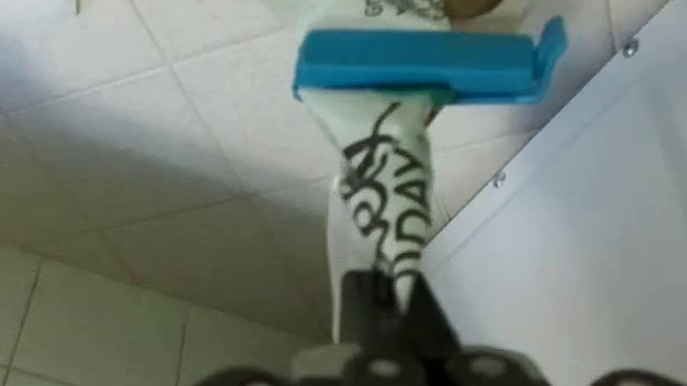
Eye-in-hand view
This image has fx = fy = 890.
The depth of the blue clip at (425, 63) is 17.6 centimeters.
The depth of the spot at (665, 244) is 38.4 centimeters.
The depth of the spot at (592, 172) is 44.1 centimeters.
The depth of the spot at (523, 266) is 46.4 centimeters.
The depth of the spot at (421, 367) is 13.5 centimeters.
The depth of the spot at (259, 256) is 59.6 centimeters.
